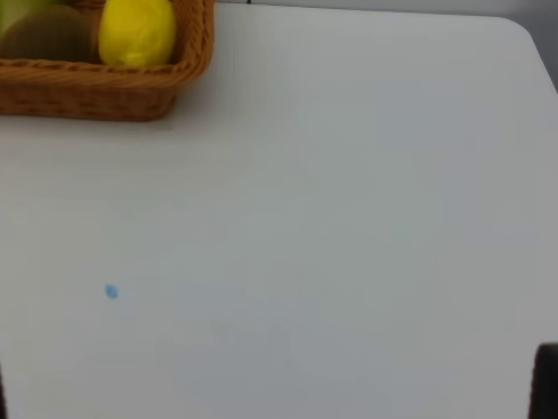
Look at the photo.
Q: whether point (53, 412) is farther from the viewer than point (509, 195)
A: no
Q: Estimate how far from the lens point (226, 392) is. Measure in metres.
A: about 0.40 m
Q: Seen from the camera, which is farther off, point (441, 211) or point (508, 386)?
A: point (441, 211)
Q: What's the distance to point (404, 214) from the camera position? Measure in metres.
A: about 0.51 m
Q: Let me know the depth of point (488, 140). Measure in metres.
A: about 0.58 m
